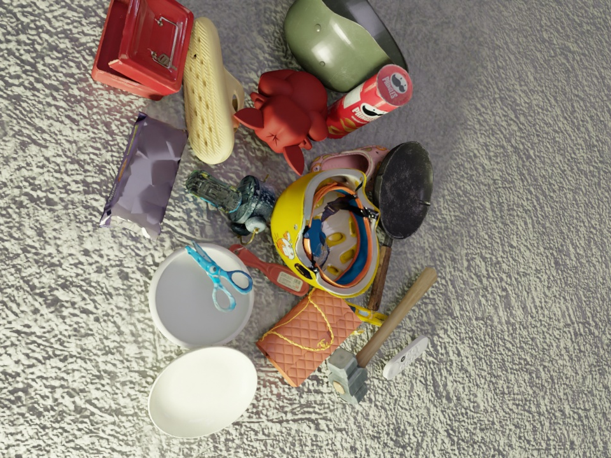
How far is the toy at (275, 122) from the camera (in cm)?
105.2
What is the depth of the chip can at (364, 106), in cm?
107.9
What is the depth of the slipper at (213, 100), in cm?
102.7
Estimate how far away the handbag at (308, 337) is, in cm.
107.5
